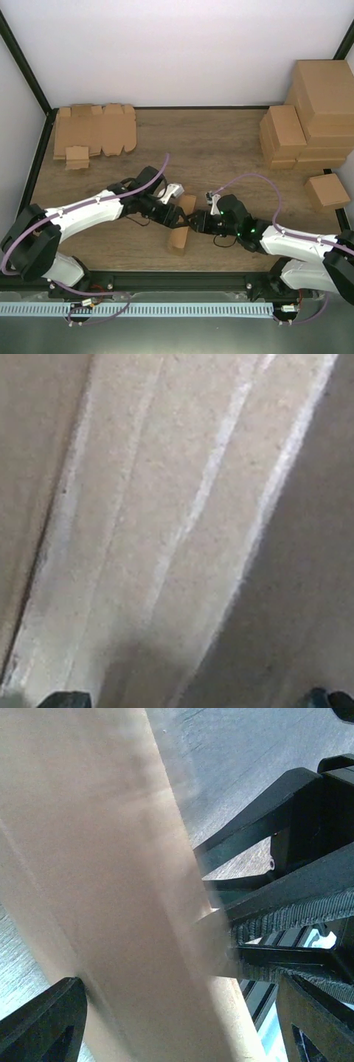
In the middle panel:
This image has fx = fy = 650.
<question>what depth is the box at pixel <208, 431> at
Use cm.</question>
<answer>7.5 centimeters</answer>
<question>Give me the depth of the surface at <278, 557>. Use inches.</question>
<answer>2.8 inches</answer>
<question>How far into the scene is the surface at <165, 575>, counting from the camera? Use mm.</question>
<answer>80 millimeters</answer>
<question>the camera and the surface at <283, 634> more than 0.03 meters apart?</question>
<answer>Yes</answer>
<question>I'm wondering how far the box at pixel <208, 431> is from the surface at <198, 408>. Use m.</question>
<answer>0.003 meters</answer>
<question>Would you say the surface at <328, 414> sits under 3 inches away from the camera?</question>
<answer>Yes</answer>
